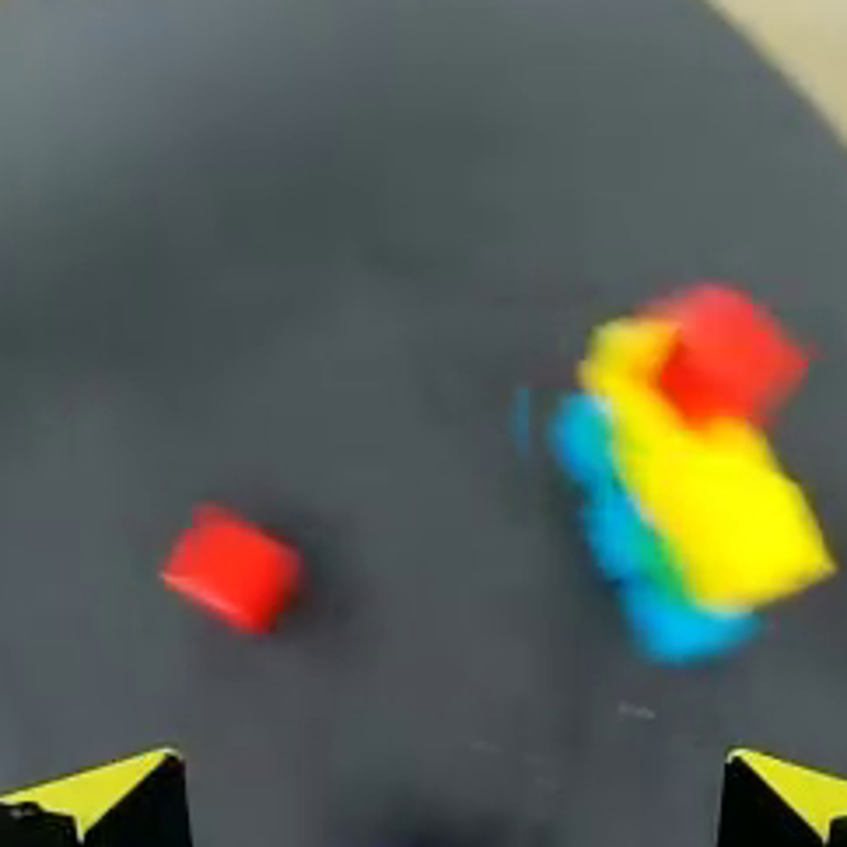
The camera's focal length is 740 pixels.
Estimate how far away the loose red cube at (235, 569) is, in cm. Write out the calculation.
True span ≈ 3.4 cm
Edges: (210, 611), (261, 527)
Span in pixels = √((261 - 210)² + (611 - 527)²) = 98 px
Depth = focal length · true span / span in pixels = 740 · 3.4 / 98 = 25.7 cm
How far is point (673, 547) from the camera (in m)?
0.235
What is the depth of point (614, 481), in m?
0.269
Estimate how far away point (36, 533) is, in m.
0.270
